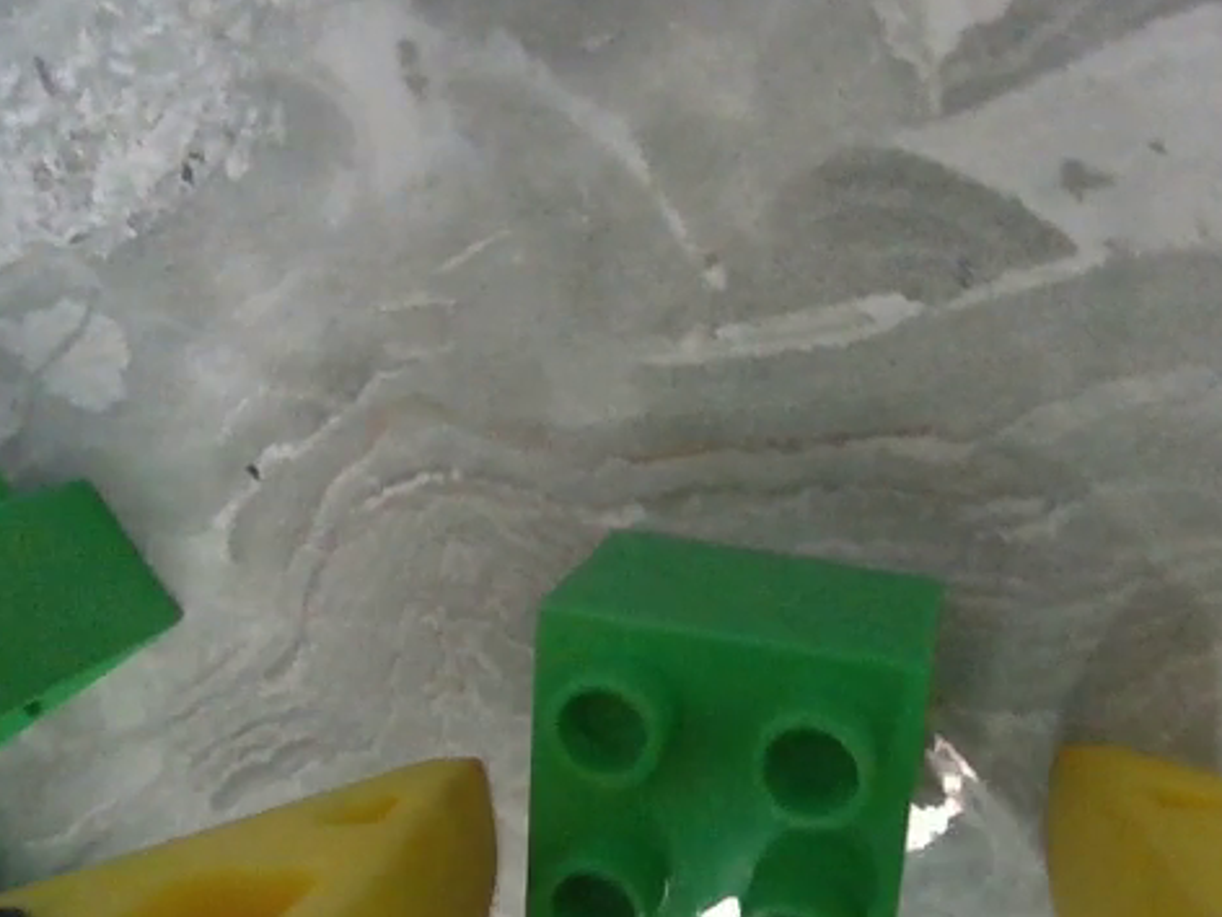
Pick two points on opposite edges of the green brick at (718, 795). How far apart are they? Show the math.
Actual span ≈ 3.0 cm
Opposite edges: (532, 782), (906, 810)
Span in the image = √((906 − 532)² + (810 − 782)²) = 375 px
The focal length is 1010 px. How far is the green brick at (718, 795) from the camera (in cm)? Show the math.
Depth = focal length × actual span ÷ span in the image = 1010 × 3.0 ÷ 375 = 8.1 cm
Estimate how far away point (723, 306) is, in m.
0.092
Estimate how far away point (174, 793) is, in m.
0.116
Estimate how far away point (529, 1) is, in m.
0.090
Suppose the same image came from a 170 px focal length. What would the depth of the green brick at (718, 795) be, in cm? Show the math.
Depth = focal length × actual span ÷ span in the image = 170 × 3.0 ÷ 375 = 1.4 cm
